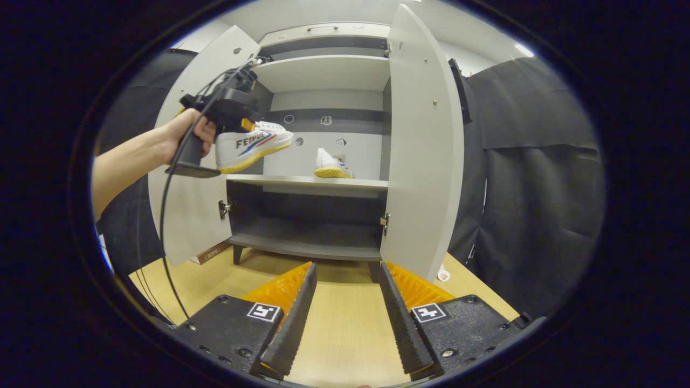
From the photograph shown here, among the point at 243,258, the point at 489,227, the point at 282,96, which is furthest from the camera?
the point at 489,227

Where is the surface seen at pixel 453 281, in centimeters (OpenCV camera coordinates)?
(38.0, 33.4, 45.7)

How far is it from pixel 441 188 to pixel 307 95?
2.398 ft

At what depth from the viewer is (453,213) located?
0.537 ft

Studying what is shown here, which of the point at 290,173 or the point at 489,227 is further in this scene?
the point at 489,227

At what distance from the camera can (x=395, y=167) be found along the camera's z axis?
1.120 ft

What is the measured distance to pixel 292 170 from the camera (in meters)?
0.686

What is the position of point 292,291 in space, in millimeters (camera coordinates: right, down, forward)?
(-35, 69, 94)

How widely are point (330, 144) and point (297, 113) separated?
0.224 meters

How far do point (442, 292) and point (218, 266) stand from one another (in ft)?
1.949

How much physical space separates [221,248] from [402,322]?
0.664 m

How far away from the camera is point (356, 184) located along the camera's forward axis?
393mm

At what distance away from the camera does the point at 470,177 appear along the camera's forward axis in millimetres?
861

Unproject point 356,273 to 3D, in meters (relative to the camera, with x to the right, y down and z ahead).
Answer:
(0.030, 0.254, 0.471)

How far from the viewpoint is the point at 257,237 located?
0.425m

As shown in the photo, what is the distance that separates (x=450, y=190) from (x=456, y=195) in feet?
0.038

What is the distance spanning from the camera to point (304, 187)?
61.3 cm

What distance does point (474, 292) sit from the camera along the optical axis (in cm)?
36.6

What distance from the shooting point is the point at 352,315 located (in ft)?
0.973

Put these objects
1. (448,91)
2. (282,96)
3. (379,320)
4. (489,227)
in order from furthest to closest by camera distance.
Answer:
(489,227) > (282,96) > (379,320) > (448,91)

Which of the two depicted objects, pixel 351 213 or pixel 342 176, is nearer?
pixel 342 176

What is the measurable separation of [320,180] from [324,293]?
0.323 metres

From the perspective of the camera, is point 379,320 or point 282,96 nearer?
point 379,320
